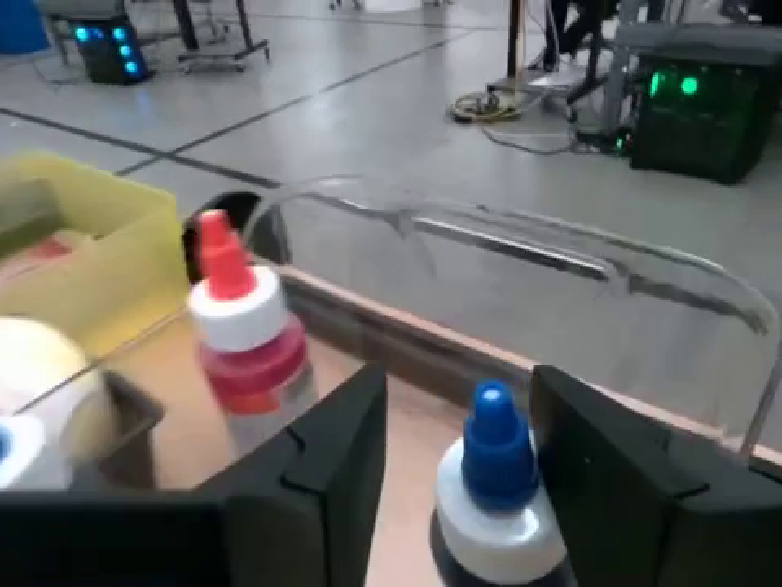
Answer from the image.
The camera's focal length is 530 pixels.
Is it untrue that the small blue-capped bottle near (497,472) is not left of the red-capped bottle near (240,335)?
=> no
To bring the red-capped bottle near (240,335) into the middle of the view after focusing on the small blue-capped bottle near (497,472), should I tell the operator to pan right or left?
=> left
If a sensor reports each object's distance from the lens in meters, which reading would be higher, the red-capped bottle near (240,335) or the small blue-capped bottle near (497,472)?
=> the red-capped bottle
